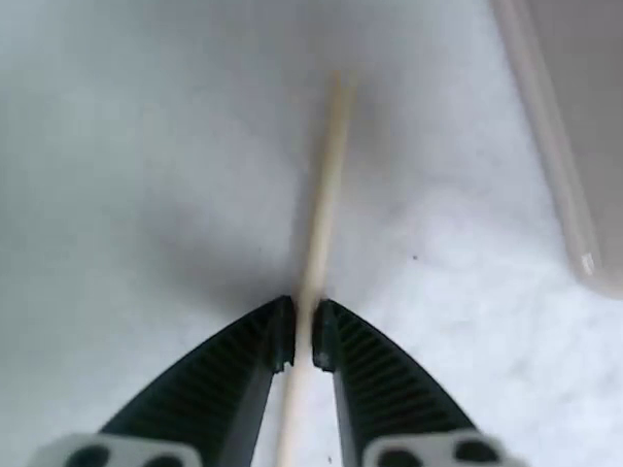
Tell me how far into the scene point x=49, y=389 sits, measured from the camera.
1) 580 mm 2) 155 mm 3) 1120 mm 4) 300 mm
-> 2
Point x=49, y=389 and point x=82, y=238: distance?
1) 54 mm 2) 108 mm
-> 1
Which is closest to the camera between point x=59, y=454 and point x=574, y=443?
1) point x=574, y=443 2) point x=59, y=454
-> 2
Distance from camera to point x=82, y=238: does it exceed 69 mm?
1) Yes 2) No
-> 1
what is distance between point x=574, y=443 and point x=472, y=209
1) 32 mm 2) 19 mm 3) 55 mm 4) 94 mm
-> 4
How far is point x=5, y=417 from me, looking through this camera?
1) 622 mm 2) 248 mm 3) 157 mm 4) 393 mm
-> 3
